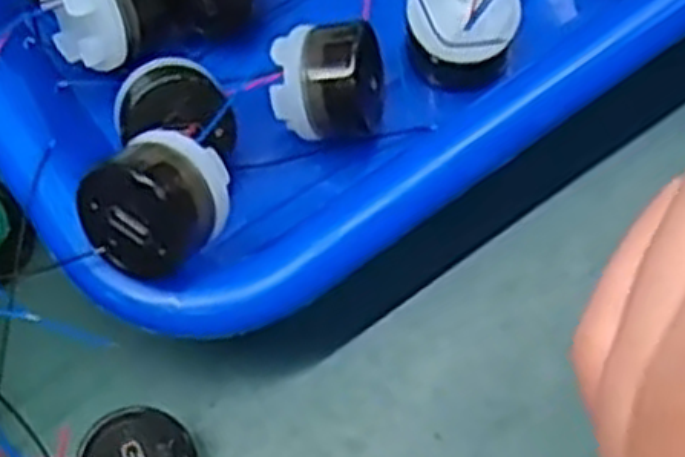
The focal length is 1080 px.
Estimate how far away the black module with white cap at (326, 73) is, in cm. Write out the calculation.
Edges: (327, 24), (326, 141)
Real span: about 2.3 cm
Apparent span = sqrt((327 - 326)^2 + (141 - 24)^2) = 117 px
Distance = focal length * real span / apparent span = 1080 * 2.3 / 117 = 21.2 cm
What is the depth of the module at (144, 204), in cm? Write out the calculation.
Edges: (96, 252), (213, 149)
Real span: about 2.6 cm
Apparent span = sqrt((213 - 96)^2 + (252 - 149)^2) = 156 px
Distance = focal length * real span / apparent span = 1080 * 2.6 / 156 = 18.0 cm
